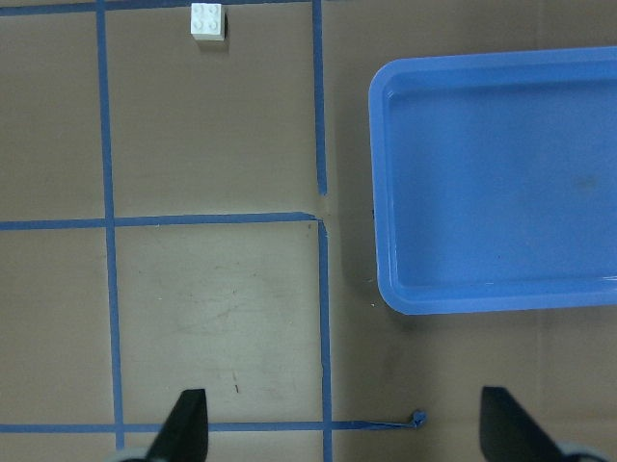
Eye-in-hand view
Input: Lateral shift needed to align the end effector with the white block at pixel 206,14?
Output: 12.6cm left.
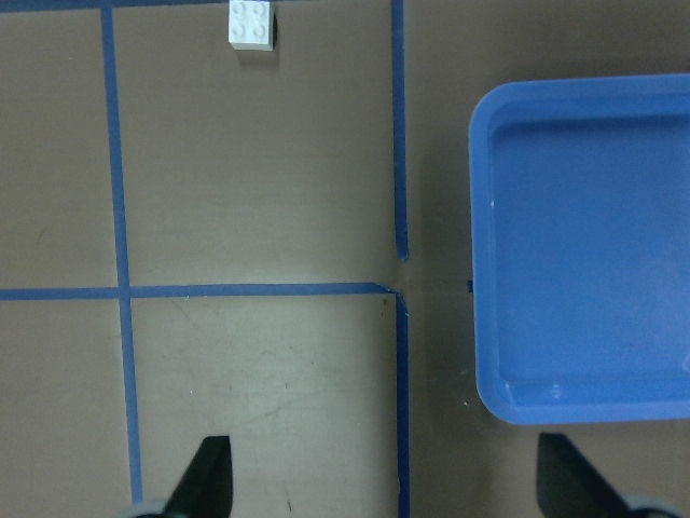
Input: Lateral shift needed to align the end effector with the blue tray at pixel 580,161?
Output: 17.7cm right.
